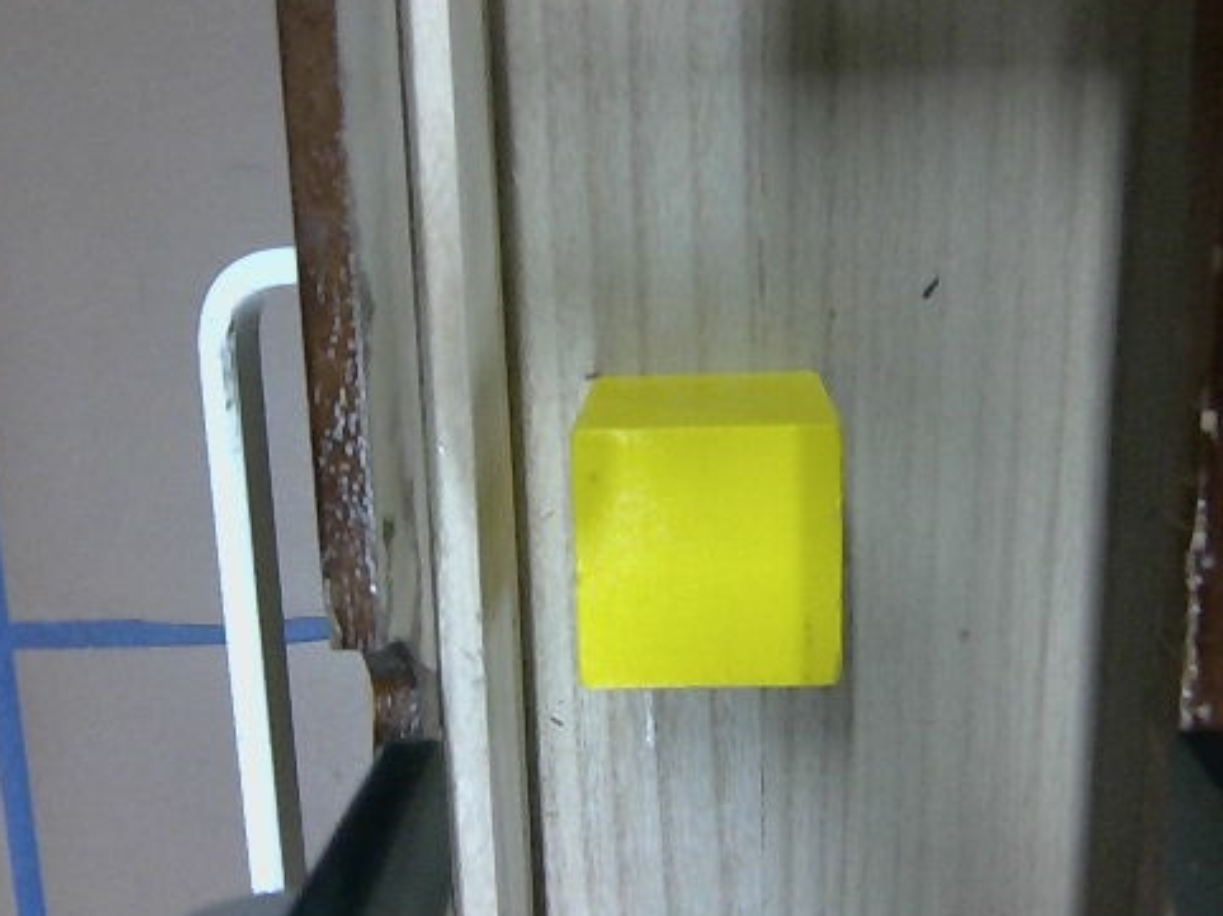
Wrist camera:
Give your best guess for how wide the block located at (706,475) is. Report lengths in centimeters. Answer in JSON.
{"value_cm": 4.9}
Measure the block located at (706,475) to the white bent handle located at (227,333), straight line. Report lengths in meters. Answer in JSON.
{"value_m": 0.096}
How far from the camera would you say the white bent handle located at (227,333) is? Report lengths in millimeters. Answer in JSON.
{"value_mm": 225}
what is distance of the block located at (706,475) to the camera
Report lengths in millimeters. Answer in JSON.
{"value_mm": 214}
